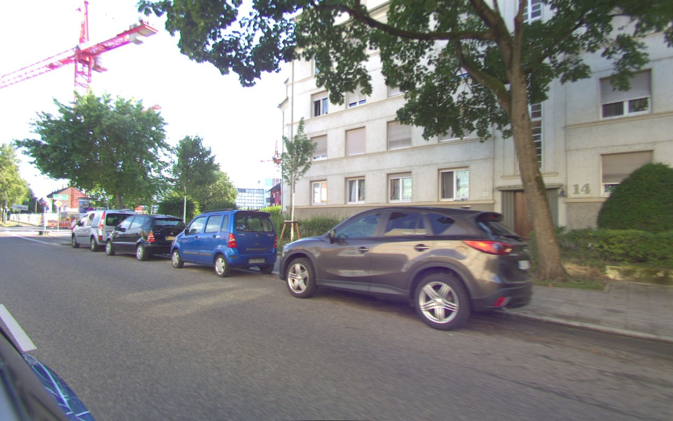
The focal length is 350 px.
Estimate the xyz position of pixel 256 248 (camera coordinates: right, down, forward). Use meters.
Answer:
(-1.91, 0.96, 8.90)

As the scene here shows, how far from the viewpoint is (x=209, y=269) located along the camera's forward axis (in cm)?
884

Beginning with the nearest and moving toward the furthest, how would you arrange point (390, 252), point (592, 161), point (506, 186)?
point (390, 252), point (592, 161), point (506, 186)

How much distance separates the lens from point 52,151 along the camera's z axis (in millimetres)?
23195

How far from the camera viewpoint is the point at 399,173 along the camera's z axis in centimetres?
1990

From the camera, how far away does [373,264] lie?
5318 mm

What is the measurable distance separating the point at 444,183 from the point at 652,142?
8267 millimetres

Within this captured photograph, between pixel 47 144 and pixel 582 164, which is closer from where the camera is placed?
pixel 582 164

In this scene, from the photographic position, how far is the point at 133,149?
25.3m

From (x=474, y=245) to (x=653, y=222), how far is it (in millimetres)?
7636

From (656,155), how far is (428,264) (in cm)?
1379

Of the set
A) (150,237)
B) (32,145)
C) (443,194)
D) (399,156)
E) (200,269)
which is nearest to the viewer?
(200,269)

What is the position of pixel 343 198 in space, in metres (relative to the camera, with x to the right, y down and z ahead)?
(0.80, -0.68, 22.53)

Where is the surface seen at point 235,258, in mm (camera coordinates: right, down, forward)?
(-2304, 1141, 8387)

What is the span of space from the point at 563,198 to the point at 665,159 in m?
3.36

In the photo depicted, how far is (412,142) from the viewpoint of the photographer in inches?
766

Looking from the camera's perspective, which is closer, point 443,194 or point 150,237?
point 150,237

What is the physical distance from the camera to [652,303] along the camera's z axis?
6.69 meters

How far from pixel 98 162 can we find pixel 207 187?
11.8 meters

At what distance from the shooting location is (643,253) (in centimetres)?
790

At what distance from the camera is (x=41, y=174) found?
75.7 feet

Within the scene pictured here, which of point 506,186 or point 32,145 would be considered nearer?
point 506,186

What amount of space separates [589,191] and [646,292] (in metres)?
7.92
